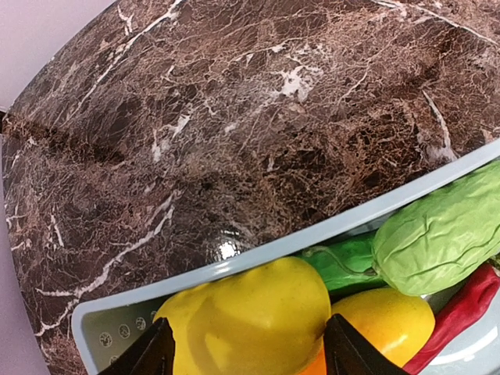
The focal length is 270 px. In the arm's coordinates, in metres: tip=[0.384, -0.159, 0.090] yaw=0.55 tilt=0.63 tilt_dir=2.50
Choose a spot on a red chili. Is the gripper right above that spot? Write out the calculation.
Red chili: pixel (450, 324)
Spot straight below the gripper: (249, 330)
Error right in the picture ≈ 0.110 m
Error up in the picture ≈ -0.027 m, after correcting for the viewing angle (in raw pixels, the point is above the landing spot)
Picture right, in the arm's axes = (cos(yaw), sin(yaw)) = (cos(0.55), sin(0.55)) = (0.853, 0.523)
Picture up, in the arm's axes = (-sin(yaw), cos(yaw)) = (-0.523, 0.853)
Move = error right · picture right + error up · picture up = 0.110 · (0.853, 0.523) + (-0.027) · (-0.523, 0.853) = (0.108, 0.034) m
Goal = tip + move = (0.384, -0.159) + (0.108, 0.034) = (0.492, -0.125) m
Length of the move = √(0.108² + 0.034²) = 0.113 m
Lined up (within 0.02 m)? 0.113 ≥ 0.02, so no
